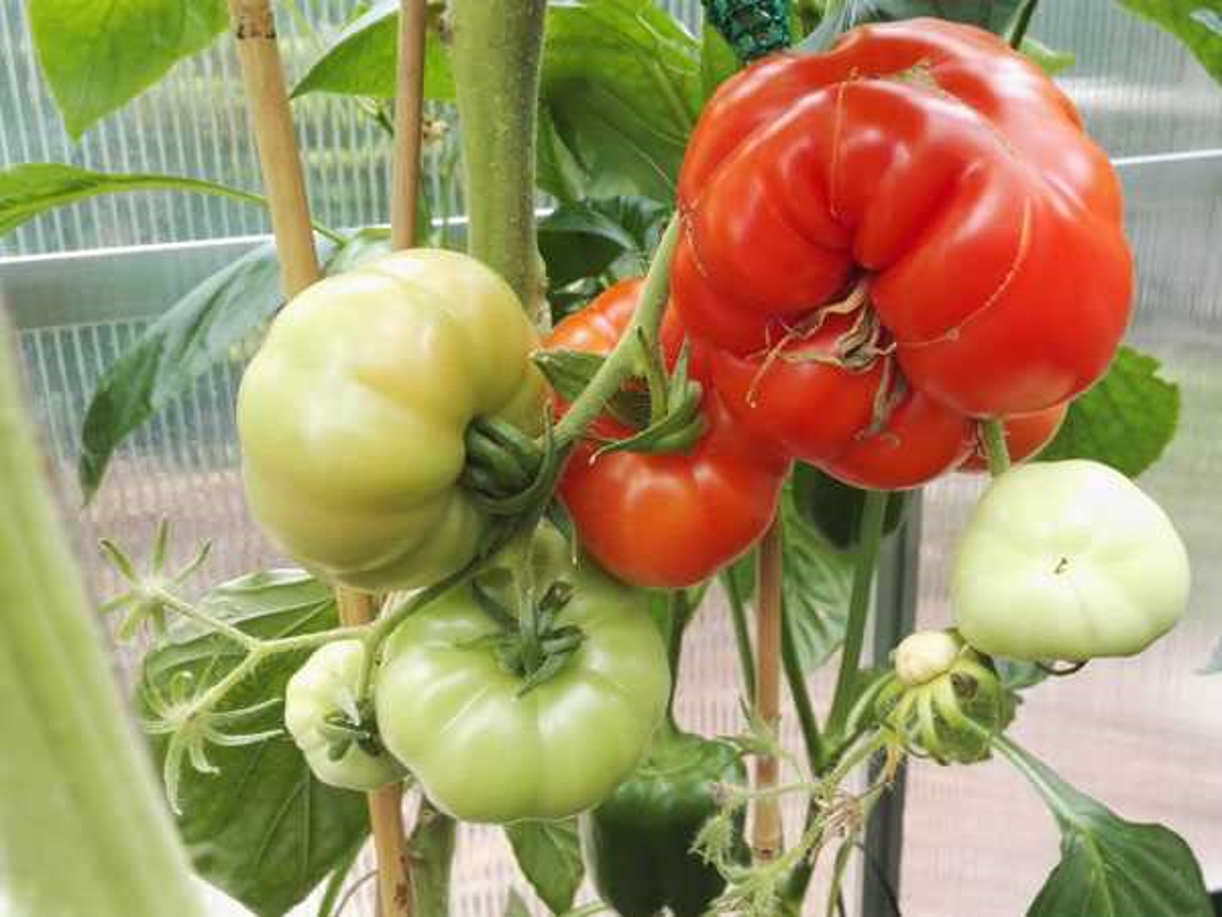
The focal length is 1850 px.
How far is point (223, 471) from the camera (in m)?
0.898
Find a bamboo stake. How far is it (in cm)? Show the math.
Position in the image: (768, 691)
Endpoints: (764, 858), (776, 520)
Apparent span = √((776 − 764)² + (858 − 520)²) = 338 px
Real span ≈ 11.2 cm
Depth = focal length × real span ÷ apparent span = 1850 × 11.2 ÷ 338 = 61.3 cm
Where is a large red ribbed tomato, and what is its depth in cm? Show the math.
Position in the image: (905, 221)
Endpoints: (685, 172), (1129, 274)
Apparent span = √((1129 − 685)² + (274 − 172)²) = 456 px
Real span ≈ 10.5 cm
Depth = focal length × real span ÷ apparent span = 1850 × 10.5 ÷ 456 = 42.6 cm
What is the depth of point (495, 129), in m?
0.468
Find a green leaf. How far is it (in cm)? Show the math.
Position in the image: (192, 345)
Endpoints: (78, 459), (375, 231)
Apparent span = √((375 − 78)² + (459 − 231)²) = 374 px
Real span ≈ 13.3 cm
Depth = focal length × real span ÷ apparent span = 1850 × 13.3 ÷ 374 = 65.8 cm
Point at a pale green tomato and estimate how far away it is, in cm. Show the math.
Position in the image: (381, 416)
Endpoints: (312, 567), (455, 253)
Apparent span = √((455 − 312)² + (567 − 253)²) = 345 px
Real span ≈ 8.0 cm
Depth = focal length × real span ÷ apparent span = 1850 × 8.0 ÷ 345 = 42.9 cm
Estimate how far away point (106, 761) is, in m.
0.235
